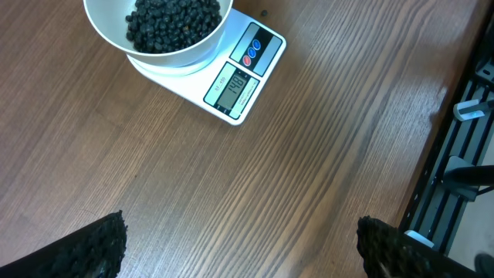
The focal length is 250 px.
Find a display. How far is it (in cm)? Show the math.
Pixel: (235, 86)
Endpoints: (223, 106), (241, 76)
Apparent span = √((241 − 223)² + (106 − 76)²) = 35 px
Real span ≈ 5.0 cm
Depth = focal length × real span / apparent span = 250 × 5.0 / 35 = 35.7 cm
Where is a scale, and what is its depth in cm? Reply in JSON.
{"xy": [220, 82], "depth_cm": 34.6}
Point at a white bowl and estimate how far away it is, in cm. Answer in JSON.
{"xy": [106, 11], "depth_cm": 29.6}
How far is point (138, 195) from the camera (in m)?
0.337
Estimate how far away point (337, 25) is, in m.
0.396
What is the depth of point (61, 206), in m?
0.330
